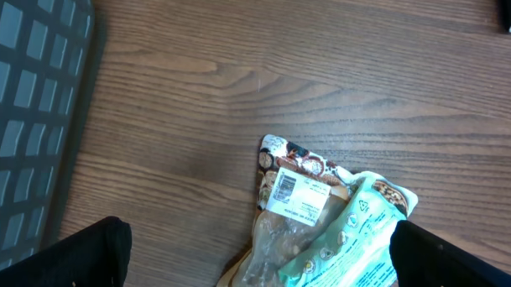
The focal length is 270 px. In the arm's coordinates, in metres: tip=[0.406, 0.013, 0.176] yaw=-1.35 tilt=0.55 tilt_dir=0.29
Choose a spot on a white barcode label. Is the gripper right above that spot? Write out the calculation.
White barcode label: at (299, 194)
Where the gripper would land: (262, 190)
Gap right in the image ≈ 0.033 m
Gap up in the image ≈ -0.002 m
Image right, in the arm's axes = (cos(yaw), sin(yaw)) = (cos(-1.35), sin(-1.35)) = (0.219, -0.976)
Image up, in the arm's axes = (-sin(yaw), cos(yaw)) = (0.976, 0.219)
Move = gap right · image right + gap up · image up = 0.033 · (0.219, -0.976) + (-0.002) · (0.976, 0.219) = (0.005, -0.033) m
New position = tip + move = (0.406, 0.013) + (0.005, -0.033) = (0.411, -0.020) m
Distance to move = √(0.005² + (-0.033)²) = 0.033 m
Lined up (within 0.02 m)? 0.033 ≥ 0.02, so no
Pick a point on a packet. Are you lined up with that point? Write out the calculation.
Packet: at (307, 240)
Where the gripper would land: (262, 190)
Gap right in the image ≈ 0.039 m
Gap up in the image ≈ -0.042 m
Image right, in the arm's axes = (cos(yaw), sin(yaw)) = (cos(-1.35), sin(-1.35)) = (0.219, -0.976)
Image up, in the arm's axes = (-sin(yaw), cos(yaw)) = (0.976, 0.219)
Move = gap right · image right + gap up · image up = 0.039 · (0.219, -0.976) + (-0.042) · (0.976, 0.219) = (-0.032, -0.047) m
New position = tip + move = (0.406, 0.013) + (-0.032, -0.047) = (0.374, -0.034) m
Distance to move = √((-0.032)² + (-0.047)²) = 0.057 m
Lined up (within 0.02 m)? 0.057 ≥ 0.02, so no
